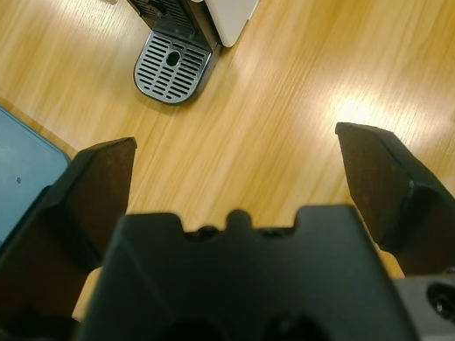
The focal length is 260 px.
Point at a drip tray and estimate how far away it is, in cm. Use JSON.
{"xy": [171, 66], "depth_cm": 30.5}
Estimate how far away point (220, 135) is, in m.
0.31
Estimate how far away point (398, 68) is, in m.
0.29
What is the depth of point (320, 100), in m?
0.30
